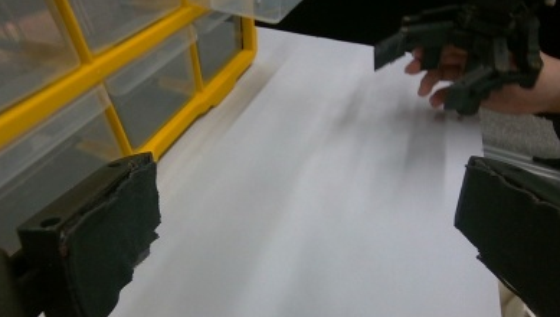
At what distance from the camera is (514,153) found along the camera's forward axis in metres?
1.239

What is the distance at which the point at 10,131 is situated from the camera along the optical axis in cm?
17.8

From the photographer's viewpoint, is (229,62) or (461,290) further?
(229,62)

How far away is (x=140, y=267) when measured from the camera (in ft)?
0.781

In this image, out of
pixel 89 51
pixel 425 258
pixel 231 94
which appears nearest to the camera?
pixel 89 51

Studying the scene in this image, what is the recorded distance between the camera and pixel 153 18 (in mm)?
266

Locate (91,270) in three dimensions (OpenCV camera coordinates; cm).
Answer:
(-3.8, 2.2, 6.2)

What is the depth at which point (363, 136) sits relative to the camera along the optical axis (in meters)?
0.355

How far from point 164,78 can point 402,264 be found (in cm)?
27.0

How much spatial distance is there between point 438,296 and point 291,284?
4.25 inches

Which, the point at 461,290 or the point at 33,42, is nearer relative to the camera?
the point at 33,42

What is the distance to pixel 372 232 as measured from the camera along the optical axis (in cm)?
26.5

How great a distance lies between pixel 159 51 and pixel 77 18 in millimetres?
75

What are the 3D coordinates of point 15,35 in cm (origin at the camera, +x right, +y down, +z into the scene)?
(-14.9, -6.9, 17.3)

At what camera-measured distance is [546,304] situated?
0.214 feet

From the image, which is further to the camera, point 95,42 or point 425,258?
point 425,258

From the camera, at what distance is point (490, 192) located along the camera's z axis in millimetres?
77

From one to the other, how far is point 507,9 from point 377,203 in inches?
7.86

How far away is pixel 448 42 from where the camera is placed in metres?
0.304

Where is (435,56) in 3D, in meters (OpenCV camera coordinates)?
(0.161, -0.105, 0.321)

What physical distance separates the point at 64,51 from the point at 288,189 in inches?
8.01

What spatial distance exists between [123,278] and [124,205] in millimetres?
17

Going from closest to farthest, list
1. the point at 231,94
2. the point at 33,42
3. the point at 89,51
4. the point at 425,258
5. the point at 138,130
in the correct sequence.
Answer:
the point at 33,42 → the point at 89,51 → the point at 425,258 → the point at 138,130 → the point at 231,94
